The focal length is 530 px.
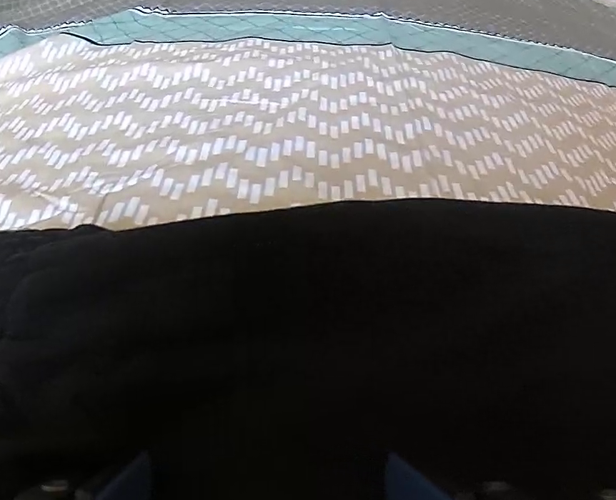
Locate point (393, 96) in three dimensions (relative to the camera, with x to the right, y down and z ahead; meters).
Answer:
(0.060, -0.110, 0.365)

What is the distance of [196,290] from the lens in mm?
164

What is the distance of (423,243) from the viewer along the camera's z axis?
19.0 centimetres

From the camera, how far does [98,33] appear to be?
1.463 ft

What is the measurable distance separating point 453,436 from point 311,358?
0.156 feet

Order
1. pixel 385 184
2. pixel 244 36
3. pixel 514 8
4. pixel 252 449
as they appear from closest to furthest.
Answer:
pixel 252 449
pixel 385 184
pixel 244 36
pixel 514 8

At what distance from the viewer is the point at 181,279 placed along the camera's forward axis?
16.6cm

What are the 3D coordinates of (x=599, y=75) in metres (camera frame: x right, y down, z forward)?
(0.297, -0.189, 0.469)

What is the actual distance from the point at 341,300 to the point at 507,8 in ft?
1.87

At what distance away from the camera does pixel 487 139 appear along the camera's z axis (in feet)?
1.09

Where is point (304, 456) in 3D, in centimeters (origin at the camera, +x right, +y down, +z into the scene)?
(-0.1, 5.5, 13.5)

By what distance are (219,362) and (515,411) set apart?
91 mm

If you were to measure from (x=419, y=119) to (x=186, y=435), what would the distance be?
27.0 cm

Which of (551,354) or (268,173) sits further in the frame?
(268,173)

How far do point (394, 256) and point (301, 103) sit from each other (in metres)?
0.19

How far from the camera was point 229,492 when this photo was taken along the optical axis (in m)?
0.13

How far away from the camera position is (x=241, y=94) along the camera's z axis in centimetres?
35.6

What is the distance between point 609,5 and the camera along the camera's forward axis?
0.71m

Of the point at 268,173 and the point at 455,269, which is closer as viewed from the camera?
the point at 455,269

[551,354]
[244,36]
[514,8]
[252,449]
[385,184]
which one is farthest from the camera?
[514,8]

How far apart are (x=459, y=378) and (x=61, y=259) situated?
0.447ft

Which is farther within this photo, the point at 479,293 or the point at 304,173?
the point at 304,173

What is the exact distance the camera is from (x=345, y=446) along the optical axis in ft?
0.45
